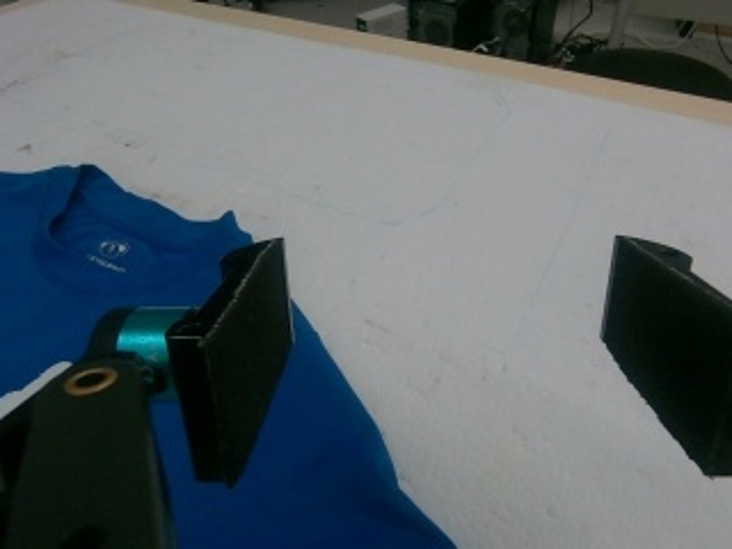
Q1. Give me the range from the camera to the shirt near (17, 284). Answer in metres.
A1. about 0.27 m

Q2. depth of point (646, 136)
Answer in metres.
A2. about 0.32 m

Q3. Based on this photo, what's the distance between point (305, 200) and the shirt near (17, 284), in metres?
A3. about 0.16 m

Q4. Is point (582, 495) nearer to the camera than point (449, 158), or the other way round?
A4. point (582, 495)

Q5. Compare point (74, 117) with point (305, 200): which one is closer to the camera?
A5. point (305, 200)

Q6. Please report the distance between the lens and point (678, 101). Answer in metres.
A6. about 0.35 m

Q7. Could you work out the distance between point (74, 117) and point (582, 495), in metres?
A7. about 0.43 m

